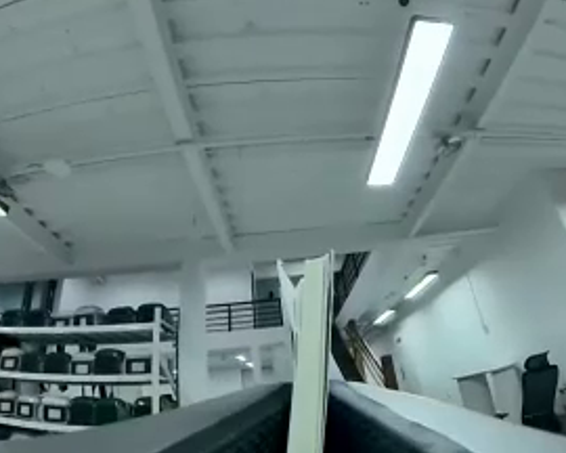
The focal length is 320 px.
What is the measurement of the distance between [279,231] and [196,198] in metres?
1.05

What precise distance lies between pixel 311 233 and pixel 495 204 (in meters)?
2.26

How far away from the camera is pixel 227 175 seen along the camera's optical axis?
8.546ft

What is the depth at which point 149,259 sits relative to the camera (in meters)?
3.39

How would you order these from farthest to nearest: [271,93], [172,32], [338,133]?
1. [338,133]
2. [271,93]
3. [172,32]

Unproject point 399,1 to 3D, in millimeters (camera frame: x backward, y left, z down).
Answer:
(-1404, -593, -1209)

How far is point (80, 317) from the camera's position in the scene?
2.89m

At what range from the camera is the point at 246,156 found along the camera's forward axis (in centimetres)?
243.3

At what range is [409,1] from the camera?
1.41 metres

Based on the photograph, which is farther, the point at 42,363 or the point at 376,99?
the point at 42,363

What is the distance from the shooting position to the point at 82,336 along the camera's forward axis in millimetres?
2801

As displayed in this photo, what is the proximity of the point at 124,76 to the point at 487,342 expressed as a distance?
187.16 inches

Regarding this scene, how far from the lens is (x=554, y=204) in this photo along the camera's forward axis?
2.51 meters

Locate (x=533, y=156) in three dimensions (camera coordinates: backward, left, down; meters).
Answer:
(-2.554, -2.479, -0.713)

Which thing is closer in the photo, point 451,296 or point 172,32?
point 172,32

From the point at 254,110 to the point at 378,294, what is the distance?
3.94 metres

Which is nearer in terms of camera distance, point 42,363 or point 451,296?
point 42,363

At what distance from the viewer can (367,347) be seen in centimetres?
528.3

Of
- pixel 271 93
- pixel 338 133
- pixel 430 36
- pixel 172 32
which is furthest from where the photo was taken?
pixel 338 133

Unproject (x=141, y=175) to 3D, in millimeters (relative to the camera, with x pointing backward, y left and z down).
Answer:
(-2506, 1161, -416)

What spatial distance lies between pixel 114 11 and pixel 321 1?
107.0cm

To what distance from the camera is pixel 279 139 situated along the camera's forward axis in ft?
7.34

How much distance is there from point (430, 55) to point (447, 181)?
1549mm
